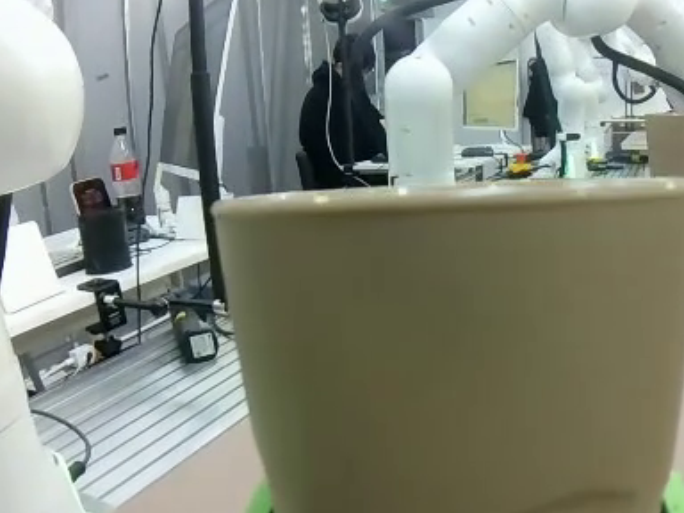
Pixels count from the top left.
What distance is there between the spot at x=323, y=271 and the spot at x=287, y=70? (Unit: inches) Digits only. 194.9
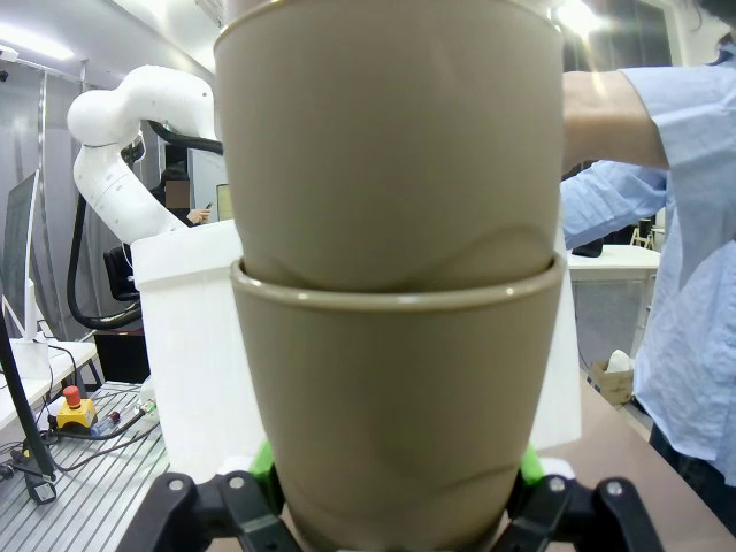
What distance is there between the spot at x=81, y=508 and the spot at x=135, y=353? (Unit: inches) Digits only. 67.9
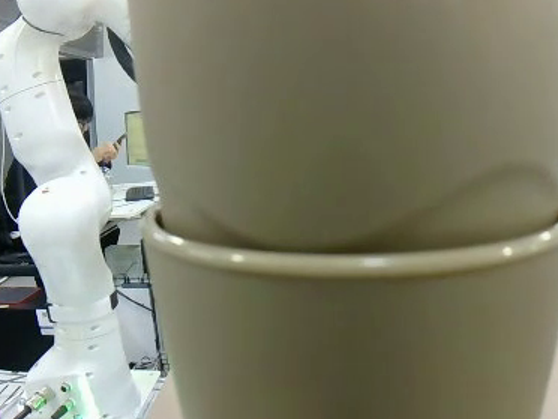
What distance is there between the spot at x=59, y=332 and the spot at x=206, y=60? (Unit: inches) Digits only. 33.2
